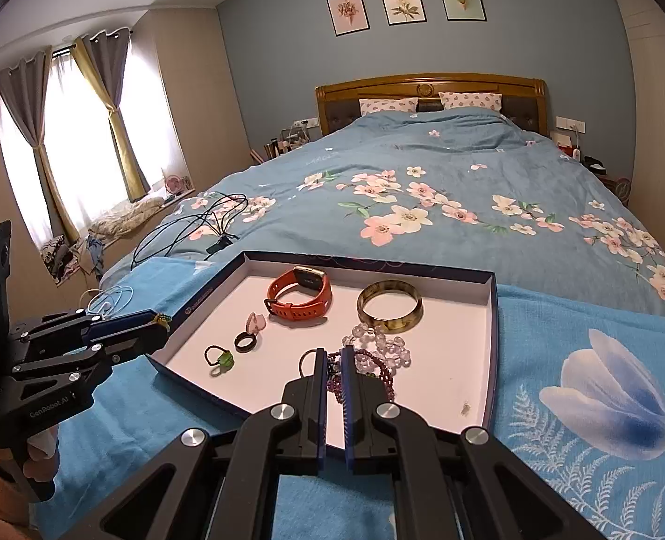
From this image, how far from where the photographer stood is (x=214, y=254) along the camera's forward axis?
63.6 centimetres

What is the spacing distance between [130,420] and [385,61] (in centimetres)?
242.8

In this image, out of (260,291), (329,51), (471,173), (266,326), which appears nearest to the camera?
(266,326)

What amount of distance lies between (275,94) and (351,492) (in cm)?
288.8

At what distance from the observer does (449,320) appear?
24.0cm

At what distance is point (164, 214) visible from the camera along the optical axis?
80.88 inches

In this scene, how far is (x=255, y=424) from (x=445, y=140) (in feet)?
5.05

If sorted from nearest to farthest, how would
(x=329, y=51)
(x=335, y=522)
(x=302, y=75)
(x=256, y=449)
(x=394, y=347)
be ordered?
(x=256, y=449) < (x=335, y=522) < (x=394, y=347) < (x=329, y=51) < (x=302, y=75)

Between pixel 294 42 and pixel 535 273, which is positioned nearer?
pixel 535 273

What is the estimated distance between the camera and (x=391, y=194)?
25.52 inches

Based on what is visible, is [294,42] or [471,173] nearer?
[471,173]

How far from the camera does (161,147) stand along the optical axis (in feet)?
7.06

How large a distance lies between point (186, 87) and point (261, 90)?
0.74 meters

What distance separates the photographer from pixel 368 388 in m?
0.09

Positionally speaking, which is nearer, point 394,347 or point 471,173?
point 394,347

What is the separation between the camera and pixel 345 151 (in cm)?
110.5

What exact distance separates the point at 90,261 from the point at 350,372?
2196 millimetres

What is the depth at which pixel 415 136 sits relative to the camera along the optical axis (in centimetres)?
133.4

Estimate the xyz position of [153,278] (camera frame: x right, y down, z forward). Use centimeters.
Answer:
(-30.6, 1.1, 42.4)

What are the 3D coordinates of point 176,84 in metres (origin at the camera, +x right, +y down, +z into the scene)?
(-1.346, -1.648, 1.843)

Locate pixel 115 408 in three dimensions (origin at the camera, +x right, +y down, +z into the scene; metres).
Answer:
(-0.224, 0.138, 0.206)

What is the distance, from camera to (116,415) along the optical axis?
0.20 m

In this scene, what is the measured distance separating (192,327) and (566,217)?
81.8cm
